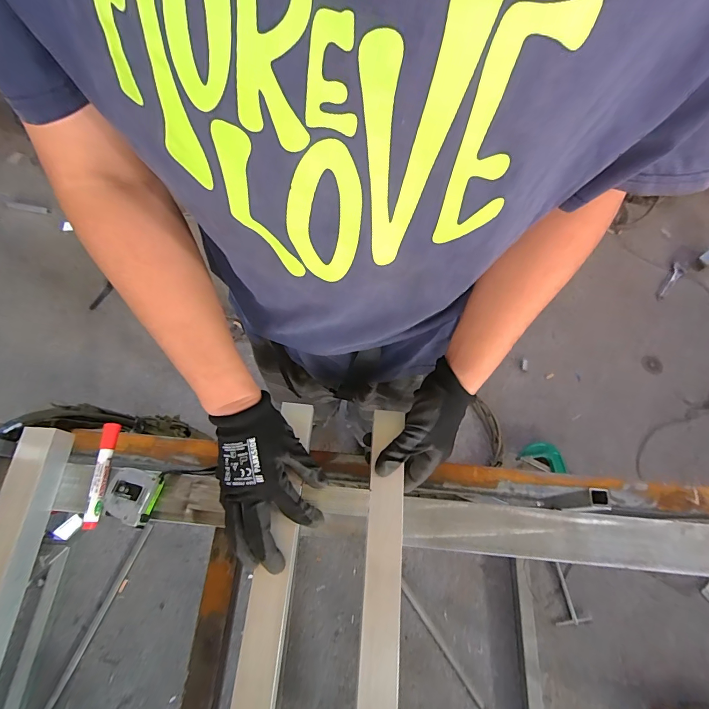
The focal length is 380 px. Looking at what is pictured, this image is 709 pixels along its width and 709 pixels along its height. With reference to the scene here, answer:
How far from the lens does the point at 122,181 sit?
12.44 inches

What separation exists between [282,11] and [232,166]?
9.0cm

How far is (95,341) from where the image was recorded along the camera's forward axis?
146.8cm

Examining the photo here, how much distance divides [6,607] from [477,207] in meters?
0.63

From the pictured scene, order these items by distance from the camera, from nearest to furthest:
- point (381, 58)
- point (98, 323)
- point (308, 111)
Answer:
point (381, 58), point (308, 111), point (98, 323)

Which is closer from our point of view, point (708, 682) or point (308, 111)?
point (308, 111)

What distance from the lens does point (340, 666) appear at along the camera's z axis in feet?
3.61

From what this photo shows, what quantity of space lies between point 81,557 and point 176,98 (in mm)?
1445

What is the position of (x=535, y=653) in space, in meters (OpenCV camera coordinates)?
(0.520, 0.860, 1.080)

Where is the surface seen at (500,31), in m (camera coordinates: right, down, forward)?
(0.064, -0.142, 0.171)

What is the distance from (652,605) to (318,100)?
1633 mm

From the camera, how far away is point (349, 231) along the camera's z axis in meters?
0.27

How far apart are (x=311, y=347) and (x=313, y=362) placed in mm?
103

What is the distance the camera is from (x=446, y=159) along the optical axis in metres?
0.22

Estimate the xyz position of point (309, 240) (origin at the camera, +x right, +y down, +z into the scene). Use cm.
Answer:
(-3.5, -8.6, 28.5)

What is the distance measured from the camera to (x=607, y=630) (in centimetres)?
115.4

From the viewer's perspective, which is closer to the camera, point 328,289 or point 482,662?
point 328,289

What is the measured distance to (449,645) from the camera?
111.7 centimetres

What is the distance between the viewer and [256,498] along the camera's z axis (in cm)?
38.9

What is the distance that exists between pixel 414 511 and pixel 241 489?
0.23m

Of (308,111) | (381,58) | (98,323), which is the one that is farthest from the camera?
(98,323)

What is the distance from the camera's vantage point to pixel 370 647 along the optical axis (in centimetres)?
38.6

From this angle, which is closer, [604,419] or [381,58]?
[381,58]
